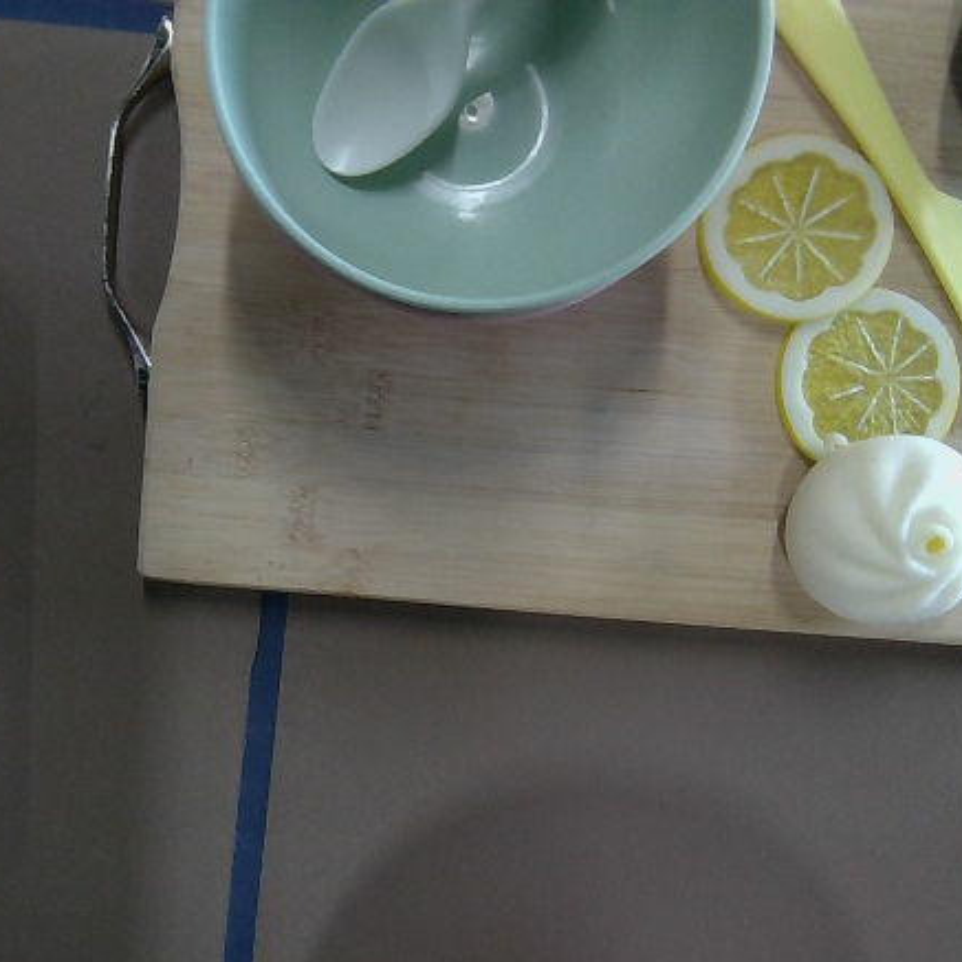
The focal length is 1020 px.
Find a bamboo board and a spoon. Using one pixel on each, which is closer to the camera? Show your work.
Bamboo board: pixel (584, 461), depth ≈ 32.5 cm
Spoon: pixel (392, 86), depth ≈ 28.4 cm
Depths: 28.4 < 32.5
Closer: spoon
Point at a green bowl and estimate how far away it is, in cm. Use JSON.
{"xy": [588, 148], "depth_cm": 28.9}
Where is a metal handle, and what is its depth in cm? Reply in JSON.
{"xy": [152, 75], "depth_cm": 32.4}
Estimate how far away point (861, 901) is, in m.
0.34
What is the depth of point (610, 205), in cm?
27.5
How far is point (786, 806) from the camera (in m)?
0.34
